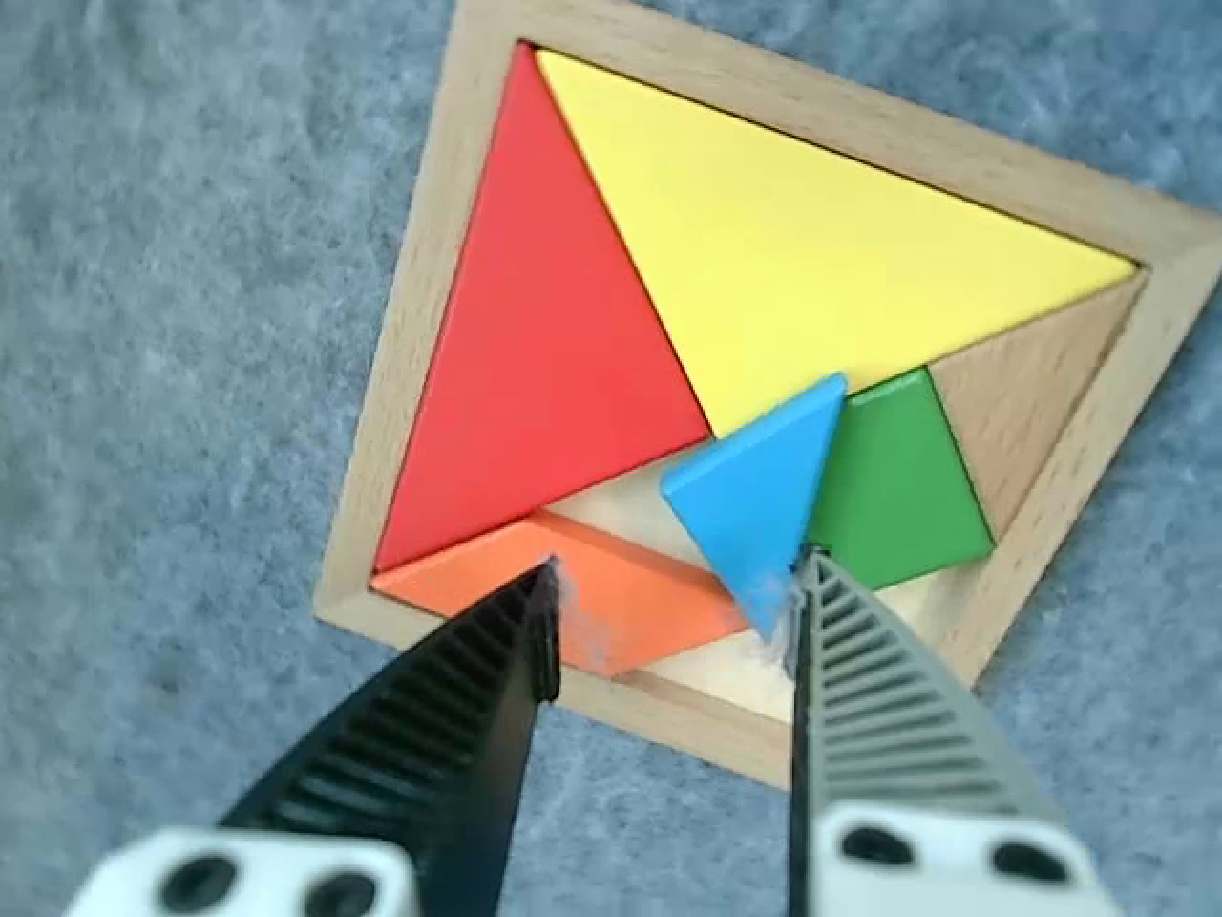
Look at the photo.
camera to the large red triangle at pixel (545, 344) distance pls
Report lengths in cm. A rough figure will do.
14 centimetres
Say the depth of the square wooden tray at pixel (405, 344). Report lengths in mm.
145 millimetres
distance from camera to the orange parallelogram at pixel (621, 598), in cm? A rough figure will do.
15 centimetres
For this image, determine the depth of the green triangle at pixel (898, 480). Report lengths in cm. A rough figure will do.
14 centimetres
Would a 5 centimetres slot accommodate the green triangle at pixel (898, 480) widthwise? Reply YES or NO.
YES
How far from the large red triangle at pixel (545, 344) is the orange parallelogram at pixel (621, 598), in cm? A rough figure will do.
5 centimetres
